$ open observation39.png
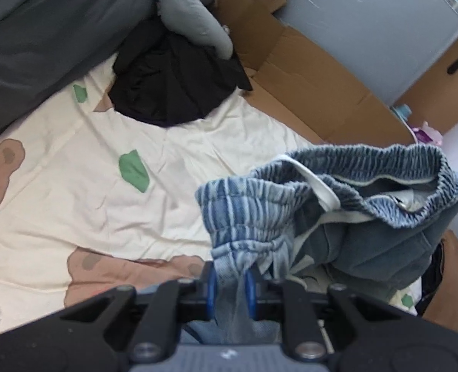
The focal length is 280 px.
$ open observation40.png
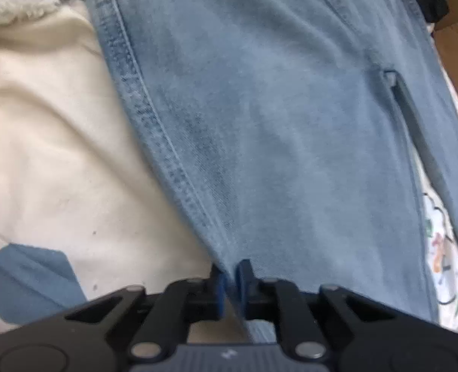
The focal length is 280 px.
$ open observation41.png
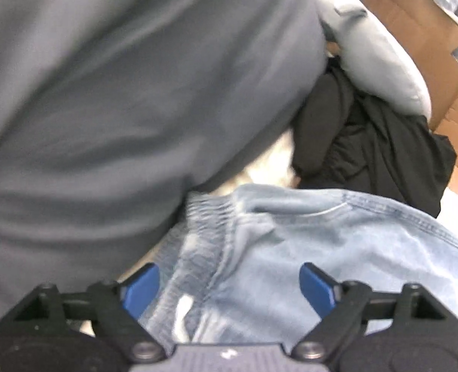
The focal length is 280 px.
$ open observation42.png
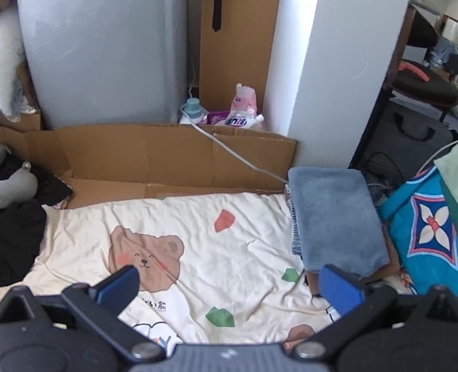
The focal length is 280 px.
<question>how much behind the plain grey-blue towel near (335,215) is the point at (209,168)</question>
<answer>0.18 metres.</answer>
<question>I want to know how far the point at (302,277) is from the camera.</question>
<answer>0.69 metres.</answer>
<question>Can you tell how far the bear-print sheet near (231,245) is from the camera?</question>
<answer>0.75 metres.</answer>
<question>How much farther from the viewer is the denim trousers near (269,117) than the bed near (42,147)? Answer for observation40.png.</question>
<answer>0.06 metres.</answer>
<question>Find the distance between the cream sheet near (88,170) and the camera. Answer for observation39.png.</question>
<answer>0.42 metres.</answer>
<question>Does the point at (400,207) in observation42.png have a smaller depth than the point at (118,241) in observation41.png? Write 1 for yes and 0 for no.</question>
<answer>0</answer>
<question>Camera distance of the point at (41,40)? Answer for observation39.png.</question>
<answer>0.36 metres.</answer>
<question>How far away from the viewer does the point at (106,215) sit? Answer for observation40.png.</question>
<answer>0.13 metres.</answer>
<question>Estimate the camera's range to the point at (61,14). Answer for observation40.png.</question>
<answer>0.12 metres.</answer>
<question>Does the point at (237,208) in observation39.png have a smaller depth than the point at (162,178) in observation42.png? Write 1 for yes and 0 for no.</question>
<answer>1</answer>
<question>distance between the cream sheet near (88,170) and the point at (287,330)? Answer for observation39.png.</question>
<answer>0.44 metres.</answer>
